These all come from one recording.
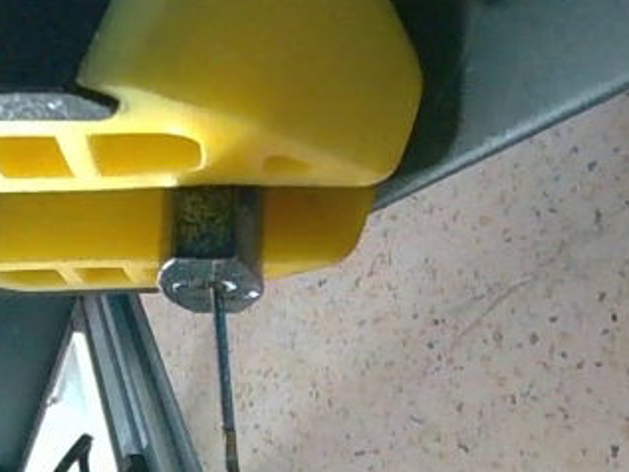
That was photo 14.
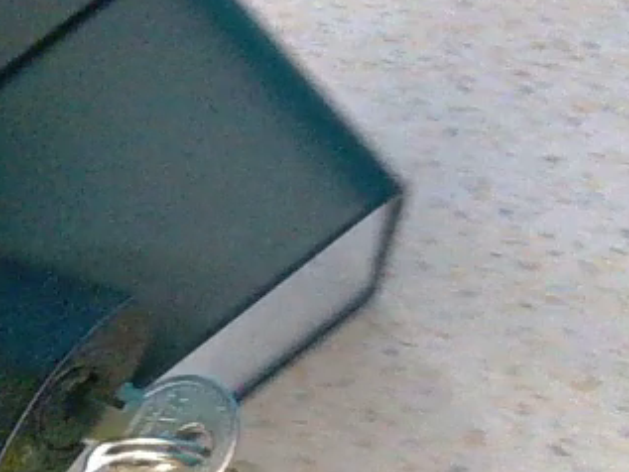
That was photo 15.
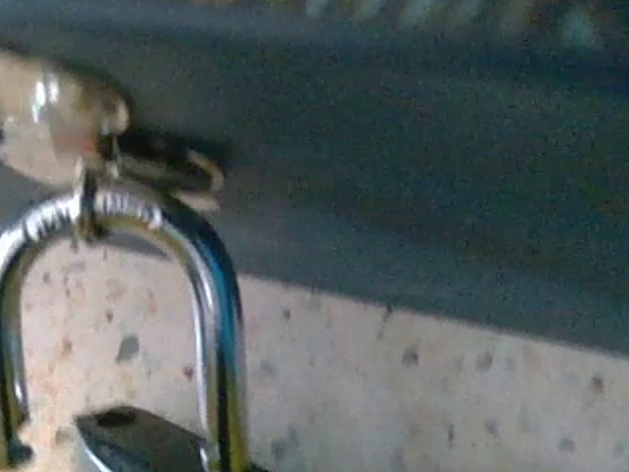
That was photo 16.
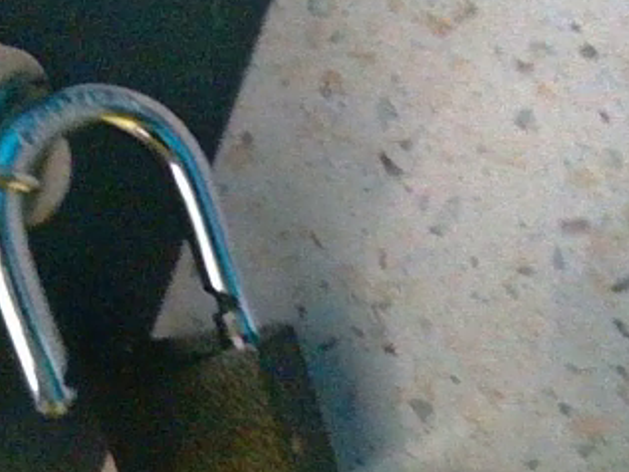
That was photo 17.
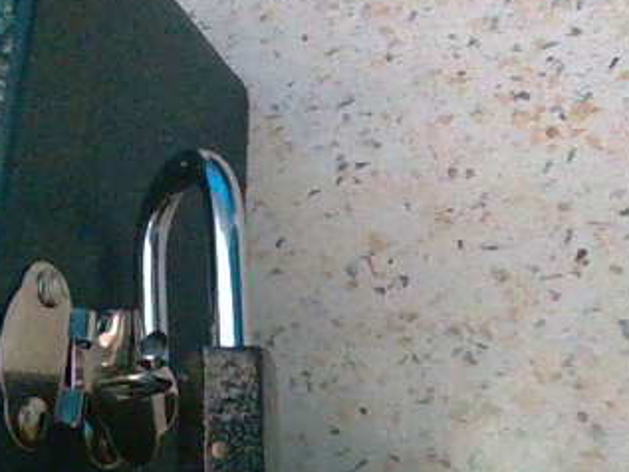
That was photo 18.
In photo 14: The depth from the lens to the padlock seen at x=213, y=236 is 4 in.
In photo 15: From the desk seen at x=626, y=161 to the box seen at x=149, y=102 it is 7 in.
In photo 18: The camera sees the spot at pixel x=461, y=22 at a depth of 6 in.
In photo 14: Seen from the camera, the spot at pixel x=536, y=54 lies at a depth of 3 in.
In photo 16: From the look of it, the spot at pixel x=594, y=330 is 4 in from the camera.
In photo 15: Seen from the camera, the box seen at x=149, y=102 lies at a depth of 5 in.
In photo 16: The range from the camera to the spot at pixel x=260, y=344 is 4 in.
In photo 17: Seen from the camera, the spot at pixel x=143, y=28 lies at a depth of 4 in.
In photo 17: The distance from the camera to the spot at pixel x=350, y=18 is 4 in.
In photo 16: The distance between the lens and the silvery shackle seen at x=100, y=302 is 5 in.
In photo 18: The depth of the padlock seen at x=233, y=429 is 3 in.
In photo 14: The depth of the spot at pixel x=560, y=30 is 3 in.
